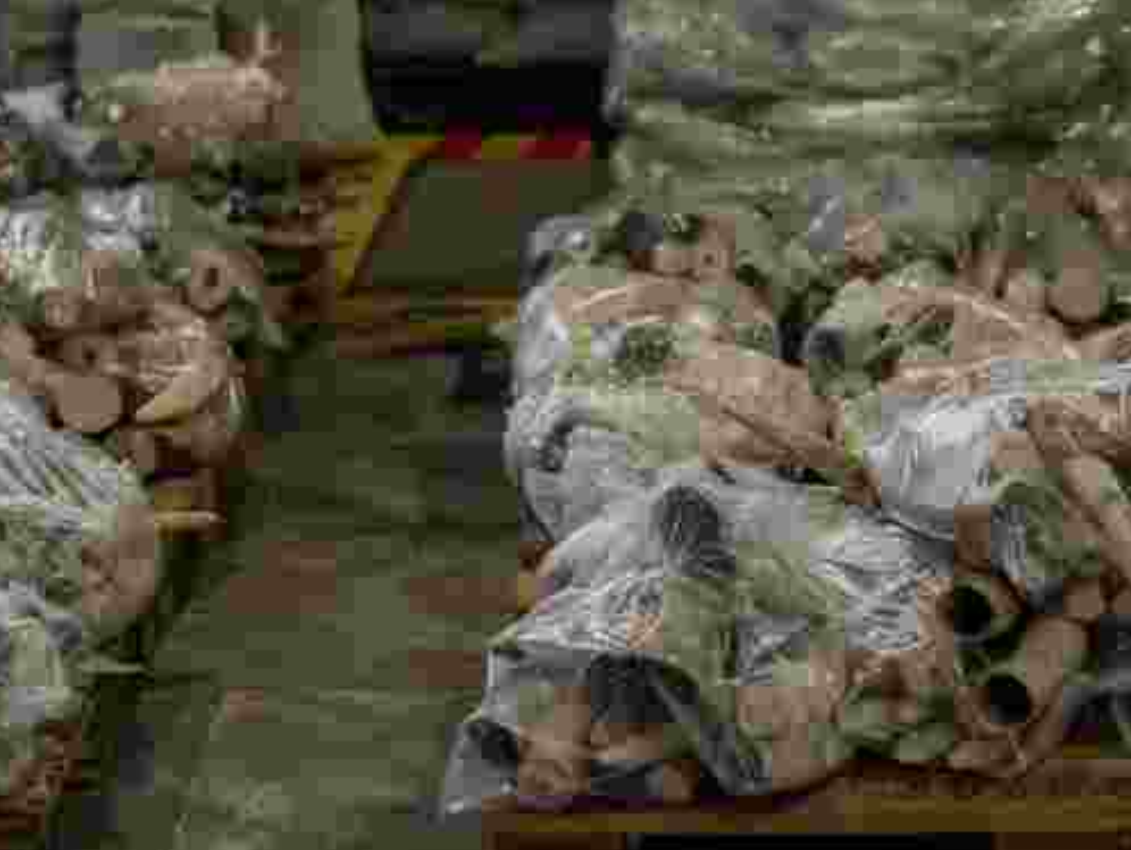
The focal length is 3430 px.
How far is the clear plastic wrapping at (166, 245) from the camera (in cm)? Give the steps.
Opposite edges: (101, 187), (262, 315)
Real size ≈ 39.5 cm
Size in the image = √((262 - 101)² + (315 - 187)²) = 206 px
Depth = focal length · real size / size in the image = 3430 · 39.5 / 206 = 657.7 cm
